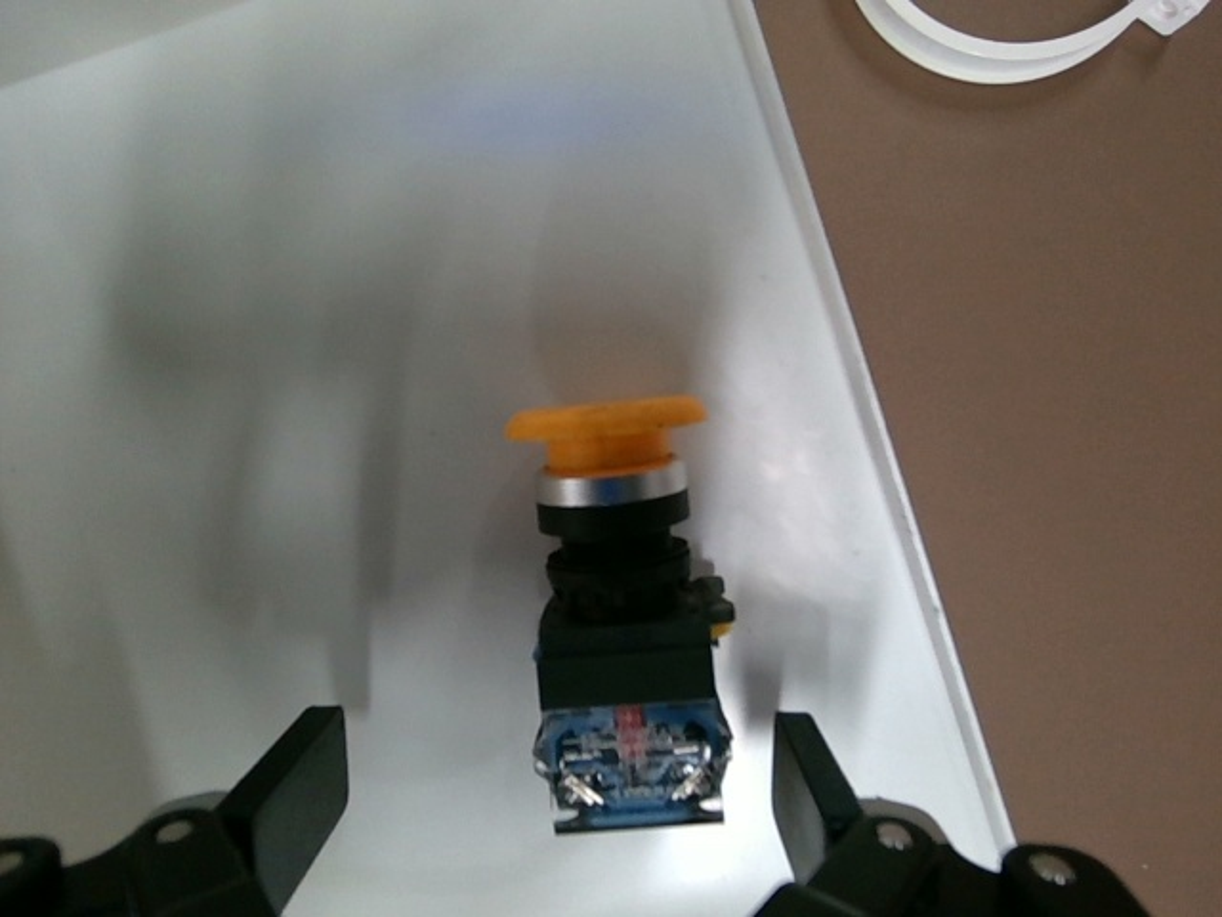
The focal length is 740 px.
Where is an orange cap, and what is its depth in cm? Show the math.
Pixel: (604, 438)
Edge pixels: (604, 402), (611, 474)
Size in the image = sqrt((611 - 604)^2 + (474 - 402)^2) = 72 px
True size ≈ 1.4 cm
Depth = focal length * true size / size in the image = 740 * 1.4 / 72 = 14.4 cm
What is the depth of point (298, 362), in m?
0.16
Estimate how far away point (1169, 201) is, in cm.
35.2
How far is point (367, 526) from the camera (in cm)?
16.5
